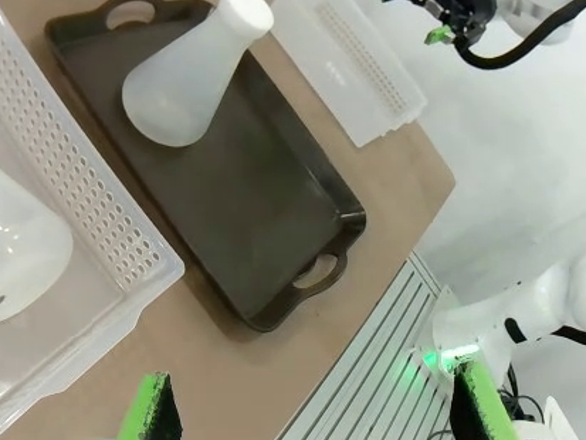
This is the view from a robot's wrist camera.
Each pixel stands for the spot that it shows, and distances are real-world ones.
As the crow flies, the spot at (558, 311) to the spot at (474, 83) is 949 millimeters.
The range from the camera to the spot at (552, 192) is 1593 millimeters.
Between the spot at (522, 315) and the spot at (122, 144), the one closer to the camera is the spot at (122, 144).
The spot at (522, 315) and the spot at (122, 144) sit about 746 millimeters from each other.
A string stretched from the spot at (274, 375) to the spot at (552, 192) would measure 1439 millimeters.
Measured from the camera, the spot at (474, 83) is 1558 millimeters away.
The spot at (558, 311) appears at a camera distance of 838 millimeters.
